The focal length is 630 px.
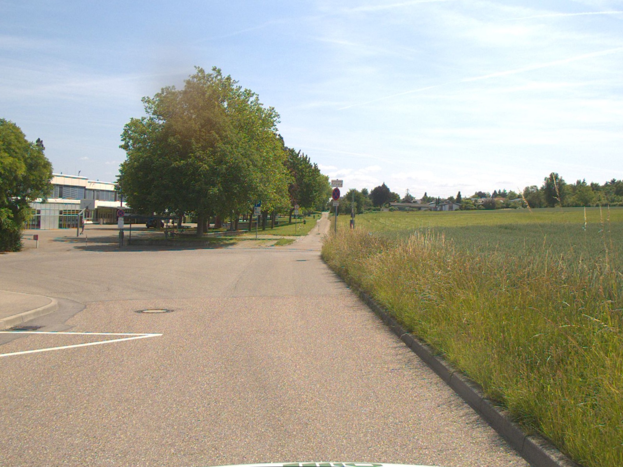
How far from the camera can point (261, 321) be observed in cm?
1087

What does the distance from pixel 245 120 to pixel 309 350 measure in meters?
56.7

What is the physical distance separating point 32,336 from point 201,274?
13.6 m

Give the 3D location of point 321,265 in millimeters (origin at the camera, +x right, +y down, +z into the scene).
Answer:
(425, 1239, 25727)

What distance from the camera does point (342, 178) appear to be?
1186 inches

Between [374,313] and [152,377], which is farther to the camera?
[374,313]

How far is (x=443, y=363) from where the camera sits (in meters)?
6.97

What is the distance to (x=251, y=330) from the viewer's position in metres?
9.79

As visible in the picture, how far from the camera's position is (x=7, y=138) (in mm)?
43130

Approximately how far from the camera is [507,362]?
5576 millimetres

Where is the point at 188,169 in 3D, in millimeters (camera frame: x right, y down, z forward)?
(-9780, -4845, 49785)

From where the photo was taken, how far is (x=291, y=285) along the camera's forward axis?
58.2 feet

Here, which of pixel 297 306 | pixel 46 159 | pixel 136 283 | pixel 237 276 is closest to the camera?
pixel 297 306

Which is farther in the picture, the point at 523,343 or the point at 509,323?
the point at 509,323

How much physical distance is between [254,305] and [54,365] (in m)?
6.41

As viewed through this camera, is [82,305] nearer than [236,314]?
No

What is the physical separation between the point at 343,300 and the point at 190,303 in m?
3.31

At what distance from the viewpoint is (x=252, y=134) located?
6619 centimetres

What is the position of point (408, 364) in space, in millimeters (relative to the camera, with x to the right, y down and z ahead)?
(1118, 1437, 7286)

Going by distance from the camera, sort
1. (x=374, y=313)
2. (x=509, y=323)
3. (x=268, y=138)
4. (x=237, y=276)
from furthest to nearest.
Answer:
(x=268, y=138) > (x=237, y=276) > (x=374, y=313) > (x=509, y=323)

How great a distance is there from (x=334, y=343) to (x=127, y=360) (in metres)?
2.82

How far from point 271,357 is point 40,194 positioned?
4362 centimetres

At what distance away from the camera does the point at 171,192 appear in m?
49.5
